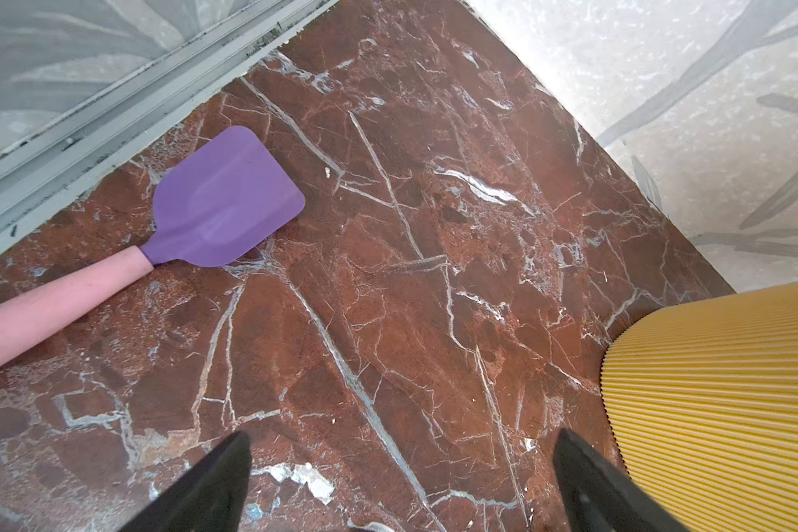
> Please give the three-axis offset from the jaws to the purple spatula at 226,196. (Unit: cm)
Left: 11.5 centimeters / up: 3.7 centimeters / forward: 14.7 centimeters
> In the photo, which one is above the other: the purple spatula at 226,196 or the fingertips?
The purple spatula at 226,196
